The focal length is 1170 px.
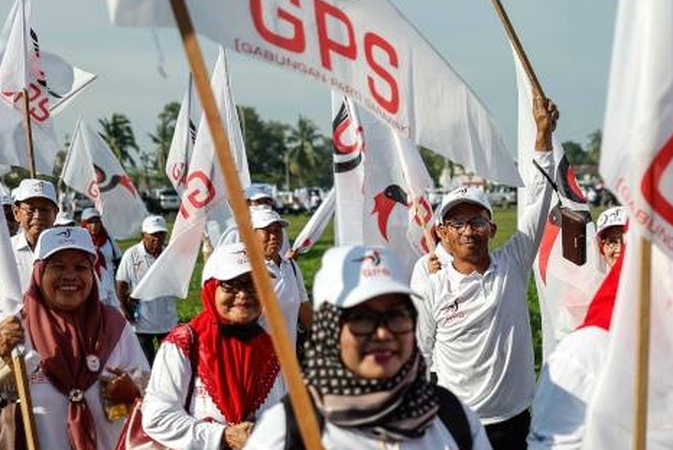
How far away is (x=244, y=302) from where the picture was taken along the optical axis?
439 centimetres

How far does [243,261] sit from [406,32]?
45.8 inches

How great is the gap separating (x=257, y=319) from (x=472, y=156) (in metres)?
1.12

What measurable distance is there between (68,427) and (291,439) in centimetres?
221

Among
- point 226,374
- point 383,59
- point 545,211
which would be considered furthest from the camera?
point 545,211

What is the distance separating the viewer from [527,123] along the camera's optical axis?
259 inches

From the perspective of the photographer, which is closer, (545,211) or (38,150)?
(545,211)

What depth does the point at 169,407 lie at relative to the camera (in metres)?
4.35

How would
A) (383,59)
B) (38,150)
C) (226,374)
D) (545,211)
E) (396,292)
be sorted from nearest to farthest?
(396,292), (383,59), (226,374), (545,211), (38,150)

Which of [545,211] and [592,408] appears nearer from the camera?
[592,408]

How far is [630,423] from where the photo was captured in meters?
2.86

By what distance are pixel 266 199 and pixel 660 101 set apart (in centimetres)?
602

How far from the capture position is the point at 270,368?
4435mm

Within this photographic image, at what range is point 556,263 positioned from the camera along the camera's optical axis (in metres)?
6.97

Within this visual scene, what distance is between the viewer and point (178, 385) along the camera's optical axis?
172 inches

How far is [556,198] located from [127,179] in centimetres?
664

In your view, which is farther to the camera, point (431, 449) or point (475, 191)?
point (475, 191)

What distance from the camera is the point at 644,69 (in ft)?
9.08

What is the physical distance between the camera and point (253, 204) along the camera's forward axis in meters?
8.27

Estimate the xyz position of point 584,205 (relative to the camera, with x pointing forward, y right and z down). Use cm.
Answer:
(628, 135, -11)

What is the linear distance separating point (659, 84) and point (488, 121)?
1237mm

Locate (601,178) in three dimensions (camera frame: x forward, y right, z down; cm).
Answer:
(267, 61, -11)

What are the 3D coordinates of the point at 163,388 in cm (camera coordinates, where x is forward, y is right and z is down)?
(438, -63, 60)
